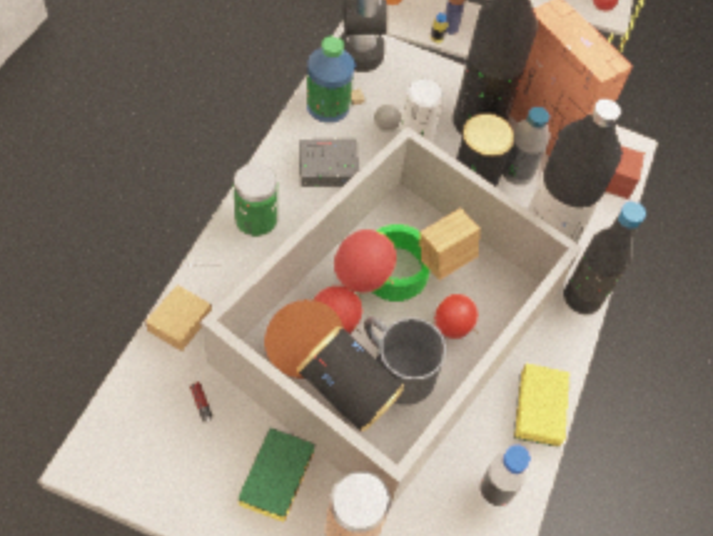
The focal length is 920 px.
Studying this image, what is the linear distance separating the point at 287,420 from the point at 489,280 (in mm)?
351

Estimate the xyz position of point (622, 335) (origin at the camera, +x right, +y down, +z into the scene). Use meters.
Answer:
(0.673, 0.171, 2.287)

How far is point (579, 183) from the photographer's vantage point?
1155 millimetres

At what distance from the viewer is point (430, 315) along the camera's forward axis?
1.282 m

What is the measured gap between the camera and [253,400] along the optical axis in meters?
1.211

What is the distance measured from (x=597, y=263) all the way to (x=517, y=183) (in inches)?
10.00

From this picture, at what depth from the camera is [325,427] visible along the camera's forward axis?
109.1 centimetres

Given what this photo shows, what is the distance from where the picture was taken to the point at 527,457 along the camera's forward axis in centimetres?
106.1

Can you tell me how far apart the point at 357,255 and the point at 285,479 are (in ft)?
0.922

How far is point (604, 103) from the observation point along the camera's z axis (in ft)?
3.582

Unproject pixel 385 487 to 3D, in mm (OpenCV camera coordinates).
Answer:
(35, 240, 1045)

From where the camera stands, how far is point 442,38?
2693mm

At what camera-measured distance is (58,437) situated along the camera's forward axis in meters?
2.087

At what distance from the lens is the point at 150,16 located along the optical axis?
105.95 inches

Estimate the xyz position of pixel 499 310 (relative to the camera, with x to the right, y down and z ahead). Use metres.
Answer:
(0.204, 0.060, 1.293)

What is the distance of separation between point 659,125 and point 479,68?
152.0 cm
